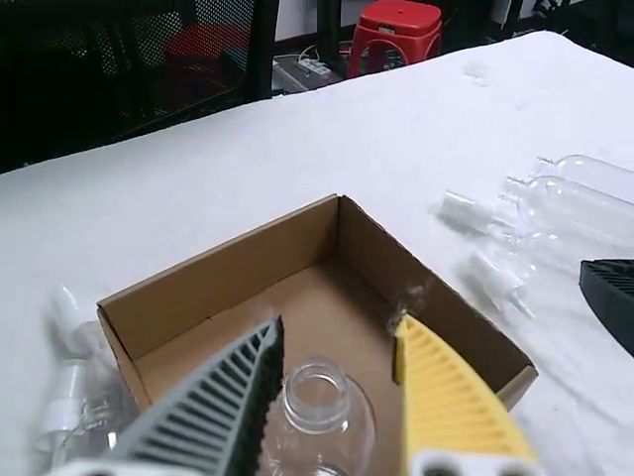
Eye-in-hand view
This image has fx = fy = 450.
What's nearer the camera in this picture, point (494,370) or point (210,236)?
Point (494,370)
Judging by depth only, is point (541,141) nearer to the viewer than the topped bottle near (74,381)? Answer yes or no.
No
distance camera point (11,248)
13.2 inches
